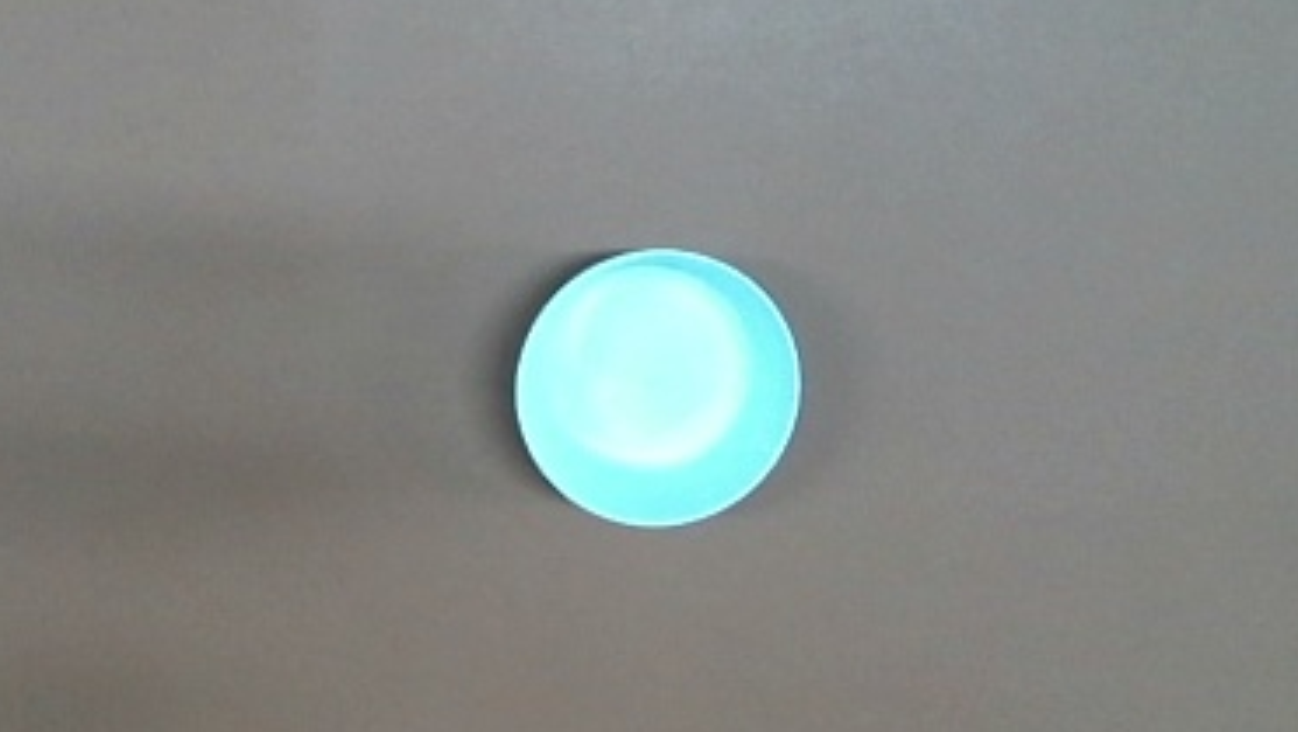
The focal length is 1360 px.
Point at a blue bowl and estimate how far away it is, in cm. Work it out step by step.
Pixel: (655, 390)
Edges: (512, 388), (802, 388)
Apparent size = 802 − 512 = 290 px
Physical size ≈ 12.5 cm
Distance = focal length × physical size / apparent size = 1360 × 12.5 / 290 = 58.6 cm
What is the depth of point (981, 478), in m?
0.615
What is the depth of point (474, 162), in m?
0.586
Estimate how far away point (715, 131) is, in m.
0.581
